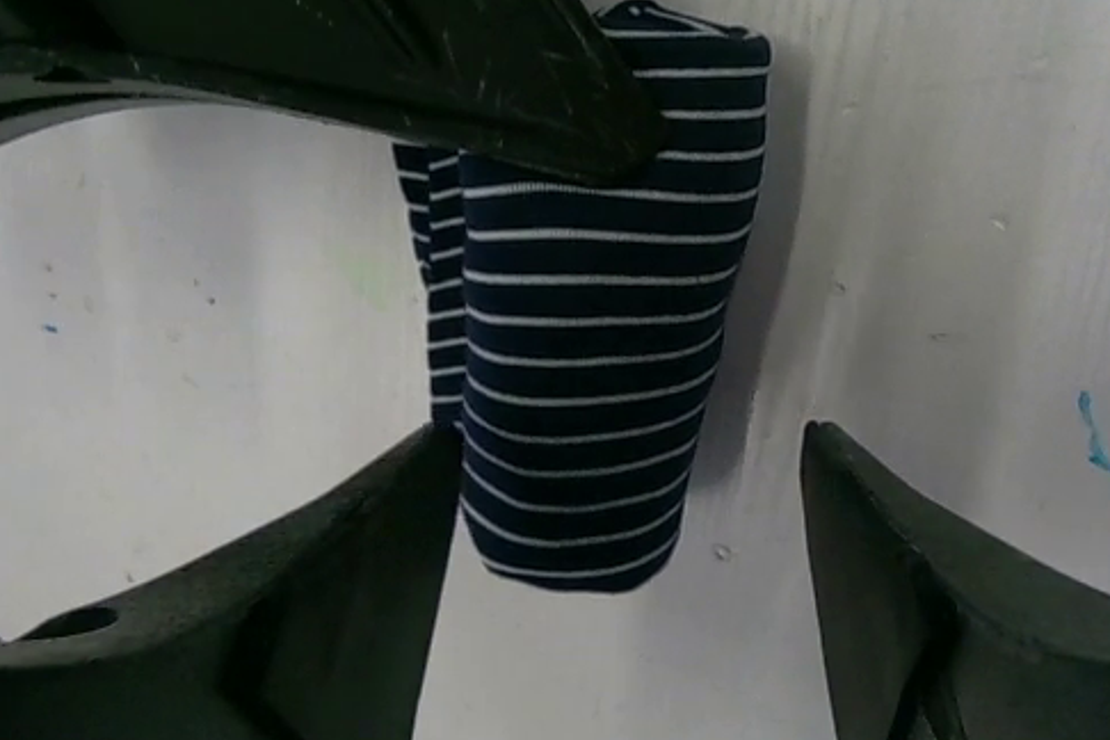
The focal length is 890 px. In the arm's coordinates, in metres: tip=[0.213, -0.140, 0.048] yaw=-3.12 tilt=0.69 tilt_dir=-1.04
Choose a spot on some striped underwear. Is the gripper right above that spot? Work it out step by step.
Striped underwear: at (574, 302)
Spot straight below the gripper: (648, 423)
Error right in the picture ≈ -0.011 m
Error up in the picture ≈ 0.021 m
Picture right, in the arm's axes = (cos(yaw), sin(yaw)) = (cos(-3.12), sin(-3.12)) = (-1.000, -0.022)
Picture up, in the arm's axes = (-sin(yaw), cos(yaw)) = (0.022, -1.000)
Move = error right × picture right + error up × picture up = -0.011 × (-1.000, -0.022) + 0.021 × (0.022, -1.000) = (0.011, -0.021) m
Goal = tip + move = (0.213, -0.140) + (0.011, -0.021) = (0.224, -0.161) m
Length of the move = √(0.011² + (-0.021)²) = 0.024 m
Lined up (within 0.02 m)? 0.024 ≥ 0.02, so no
